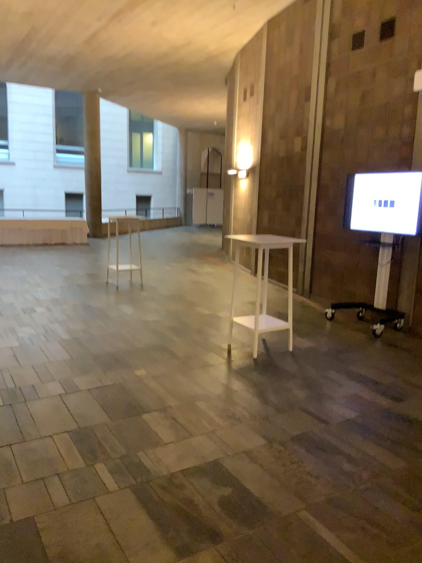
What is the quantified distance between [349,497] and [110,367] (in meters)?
2.38

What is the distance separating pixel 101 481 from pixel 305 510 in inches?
43.3

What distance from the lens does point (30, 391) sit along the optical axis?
360cm

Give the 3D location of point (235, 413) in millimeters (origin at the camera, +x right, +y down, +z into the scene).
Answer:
(182, 1006, 3379)

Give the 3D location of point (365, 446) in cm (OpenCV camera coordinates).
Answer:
(99, 110, 297)

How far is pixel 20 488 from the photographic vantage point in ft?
8.10

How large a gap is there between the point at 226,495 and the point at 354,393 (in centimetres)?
170

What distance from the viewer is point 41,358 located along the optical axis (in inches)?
169

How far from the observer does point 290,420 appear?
10.8ft

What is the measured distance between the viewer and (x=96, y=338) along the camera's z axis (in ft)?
16.0

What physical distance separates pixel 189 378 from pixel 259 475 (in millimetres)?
1454

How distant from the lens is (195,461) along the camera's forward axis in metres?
2.75

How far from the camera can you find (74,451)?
111 inches

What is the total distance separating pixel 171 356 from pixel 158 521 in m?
2.28

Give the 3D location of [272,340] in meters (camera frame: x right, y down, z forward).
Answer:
(0.65, 0.68, 4.82)

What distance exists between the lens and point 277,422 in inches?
128

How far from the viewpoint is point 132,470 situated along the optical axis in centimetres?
264
